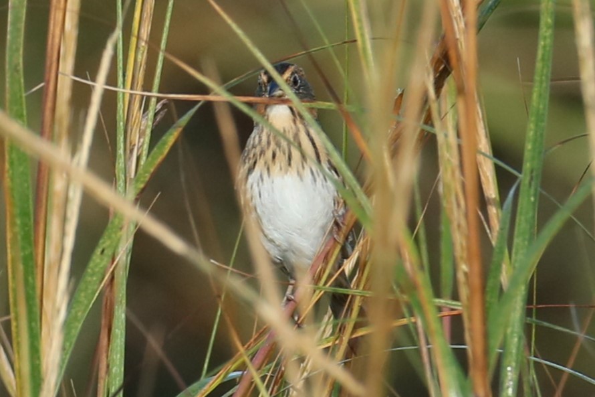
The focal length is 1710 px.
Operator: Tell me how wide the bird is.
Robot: 4.4 cm
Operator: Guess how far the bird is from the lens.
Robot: 74.4 cm
